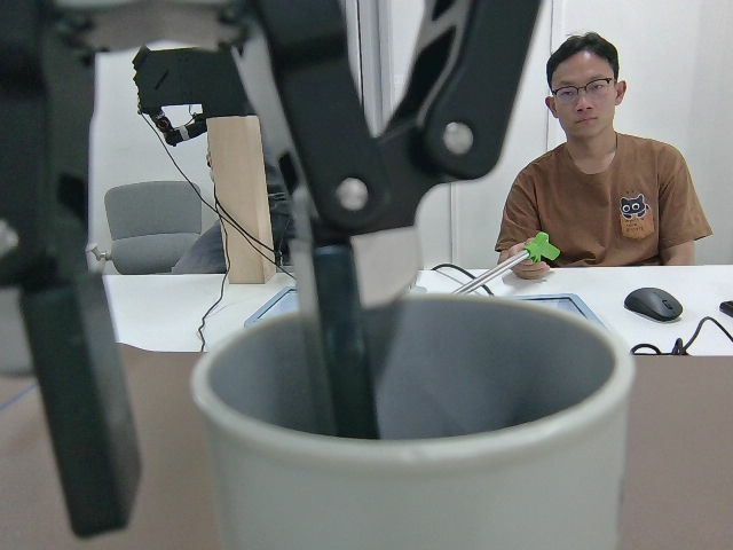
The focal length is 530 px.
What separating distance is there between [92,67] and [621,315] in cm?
102.1

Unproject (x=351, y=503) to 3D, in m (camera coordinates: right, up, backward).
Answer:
(-0.002, -0.032, -0.074)

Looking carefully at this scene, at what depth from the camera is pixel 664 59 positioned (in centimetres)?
222.2

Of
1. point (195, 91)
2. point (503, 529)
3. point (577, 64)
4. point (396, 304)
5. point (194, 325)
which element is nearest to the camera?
point (503, 529)

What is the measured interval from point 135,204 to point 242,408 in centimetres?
259.5

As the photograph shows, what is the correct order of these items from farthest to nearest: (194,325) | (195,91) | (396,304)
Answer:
(195,91) > (194,325) > (396,304)

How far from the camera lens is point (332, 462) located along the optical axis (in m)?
0.073

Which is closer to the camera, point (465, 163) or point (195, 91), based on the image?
point (465, 163)

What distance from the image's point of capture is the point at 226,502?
0.090m

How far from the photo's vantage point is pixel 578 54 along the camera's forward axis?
1370mm

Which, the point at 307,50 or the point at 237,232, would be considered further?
the point at 237,232

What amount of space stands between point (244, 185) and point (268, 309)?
0.359m

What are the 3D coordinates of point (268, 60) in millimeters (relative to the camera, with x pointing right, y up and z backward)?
(-16, 34, -84)

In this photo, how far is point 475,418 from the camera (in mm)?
142

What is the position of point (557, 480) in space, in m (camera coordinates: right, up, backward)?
(0.028, -0.030, -0.077)

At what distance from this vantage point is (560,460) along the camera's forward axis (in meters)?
0.077

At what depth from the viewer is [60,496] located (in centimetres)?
42.8

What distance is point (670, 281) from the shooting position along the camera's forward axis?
1.135 m

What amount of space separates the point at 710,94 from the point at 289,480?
2721 millimetres

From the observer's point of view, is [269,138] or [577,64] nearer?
[269,138]

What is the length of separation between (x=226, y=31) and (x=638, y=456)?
46.4cm

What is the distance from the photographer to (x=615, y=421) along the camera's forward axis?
87mm
